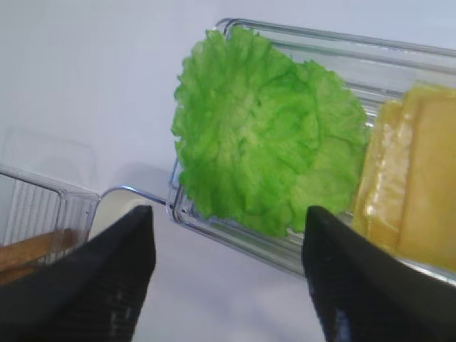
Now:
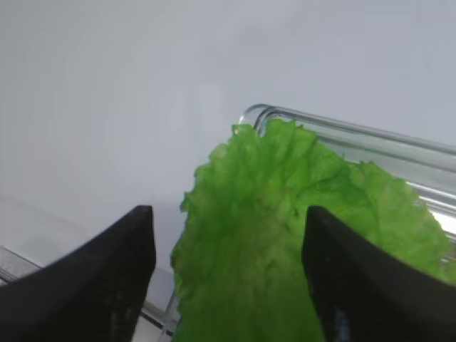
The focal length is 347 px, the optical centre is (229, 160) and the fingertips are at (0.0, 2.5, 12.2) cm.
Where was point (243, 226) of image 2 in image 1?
[220, 109]
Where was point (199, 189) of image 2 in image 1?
[187, 74]
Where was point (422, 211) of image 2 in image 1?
[348, 93]
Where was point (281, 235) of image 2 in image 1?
[248, 119]
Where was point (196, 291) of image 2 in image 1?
[191, 145]
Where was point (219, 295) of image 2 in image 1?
[207, 153]
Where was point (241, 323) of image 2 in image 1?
[223, 178]
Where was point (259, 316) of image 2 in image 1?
[237, 176]
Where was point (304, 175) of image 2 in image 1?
[263, 73]
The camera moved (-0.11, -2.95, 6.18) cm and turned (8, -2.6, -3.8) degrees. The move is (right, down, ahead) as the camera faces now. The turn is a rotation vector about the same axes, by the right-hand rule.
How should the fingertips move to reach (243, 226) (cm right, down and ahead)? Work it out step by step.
In image 1: (220, 109)
Lens distortion: small
Without the rotation = (220, 109) rotated by (-8, 2.6, 3.8) degrees = (238, 158)
Shift in y = 158 − 226 = -68 px
Pixels from centre = 158 − 160 = -2 px
Depth = (focal length × move down − pixels from centre × move ahead) / shift = (347 × (-2.95) − (-2) × 6.18) / (-68) = (-1023.65 − (-12.36)) / (-68) = -1011.29 / (-68) = 14.9 cm
Right of the camera = (x − centre x) × depth / focal length = (243 − 229) × 14.9 / 347 = 0.6 cm
Down from the camera = (y − centre y) × depth / focal length = (226 − 160) × 14.9 / 347 = 2.8 cm
Offset = (right, down, depth) − fingertips = (0.6, 2.8, 14.9) − (0.0, 2.5, 12.2) = (0.6, 0.3, 2.7) cm
Would the fingertips close on that exact spot? no
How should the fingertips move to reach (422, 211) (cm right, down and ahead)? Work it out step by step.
In image 1: (348, 93)
Lens distortion: small
Without the rotation = (348, 93) rotated by (-8, 2.6, 3.8) degrees = (367, 150)
Shift in y = 150 − 211 = -61 px
Pixels from centre = 150 − 160 = -10 px
Depth = (focal length × move down − pixels from centre × move ahead) / shift = (347 × (-2.95) − (-10) × 6.18) / (-61) = (-1023.65 − (-61.8)) / (-61) = -961.85 / (-61) = 15.8 cm
Right of the camera = (x − centre x) × depth / focal length = (422 − 229) × 15.8 / 347 = 8.8 cm
Down from the camera = (y − centre y) × depth / focal length = (211 − 160) × 15.8 / 347 = 2.3 cm
Offset = (right, down, depth) − fingertips = (8.8, 2.3, 15.8) − (0.0, 2.5, 12.2) = (8.8, -0.2, 3.6) cm
Would the fingertips close on that exact spot? no
